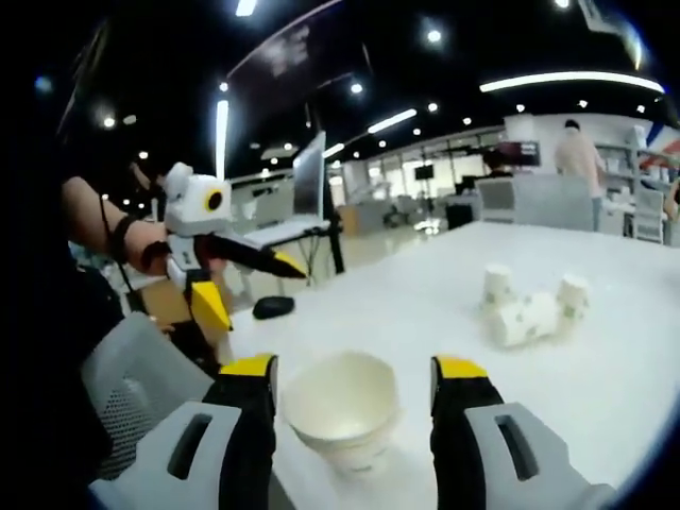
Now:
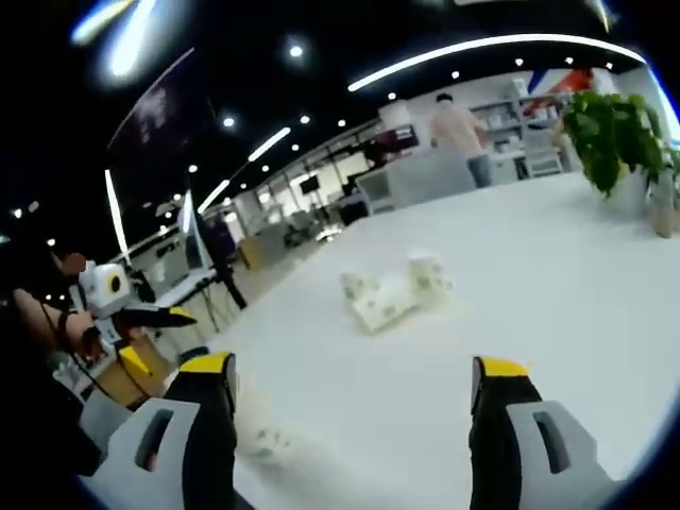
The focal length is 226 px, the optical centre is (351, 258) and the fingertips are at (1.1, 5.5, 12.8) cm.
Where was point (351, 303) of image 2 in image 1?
[494, 309]
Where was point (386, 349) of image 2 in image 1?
[519, 369]
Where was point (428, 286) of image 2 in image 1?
[571, 317]
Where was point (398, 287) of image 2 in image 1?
[549, 309]
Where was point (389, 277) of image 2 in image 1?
[542, 295]
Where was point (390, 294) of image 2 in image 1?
[540, 314]
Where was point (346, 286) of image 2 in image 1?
[489, 288]
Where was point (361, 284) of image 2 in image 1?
[507, 291]
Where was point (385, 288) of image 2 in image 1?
[536, 305]
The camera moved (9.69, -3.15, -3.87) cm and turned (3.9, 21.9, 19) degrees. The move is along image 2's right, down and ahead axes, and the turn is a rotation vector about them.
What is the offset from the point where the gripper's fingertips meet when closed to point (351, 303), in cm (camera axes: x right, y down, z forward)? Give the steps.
In image 1: (494, 309)
Lens distortion: too large to triangulate
Depth by eye ≈ 32.6 cm
Right of the camera = (x - centre x) × depth / focal length = (351 - 351) × 32.6 / 226 = 0.0 cm
Down from the camera = (y - centre y) × depth / focal length = (303 - 258) × 32.6 / 226 = 6.5 cm
Offset = (right, down, depth) - fingertips = (0.0, 6.5, 32.6) - (1.1, 5.5, 12.8) = (-1.1, 1.0, 19.8) cm
Between the fingers? no
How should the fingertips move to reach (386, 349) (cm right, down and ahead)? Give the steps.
In image 1: (519, 369)
Lens distortion: too large to triangulate
Depth by eye ≈ 27.7 cm
Right of the camera ≈ 4.5 cm
Down from the camera ≈ 11.9 cm
Offset = (right, down, depth) - fingertips = (4.5, 11.9, 27.7) - (1.1, 5.5, 12.8) = (3.4, 6.4, 14.9) cm
Between the fingers? no
